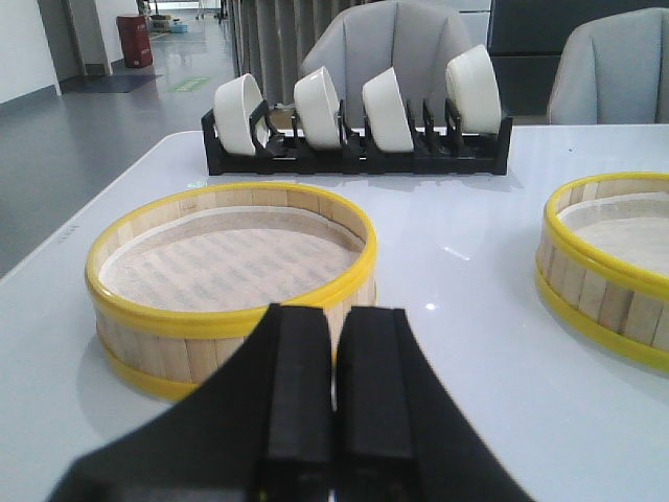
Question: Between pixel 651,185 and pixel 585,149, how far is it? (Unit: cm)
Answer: about 27.5 centimetres

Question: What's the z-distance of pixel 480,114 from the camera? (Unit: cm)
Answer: about 66.2 centimetres

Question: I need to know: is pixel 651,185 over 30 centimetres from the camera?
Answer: yes

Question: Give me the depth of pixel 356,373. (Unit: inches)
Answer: about 3.5 inches

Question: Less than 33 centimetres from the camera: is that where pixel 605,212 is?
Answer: no

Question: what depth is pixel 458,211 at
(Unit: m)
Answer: about 0.585 metres

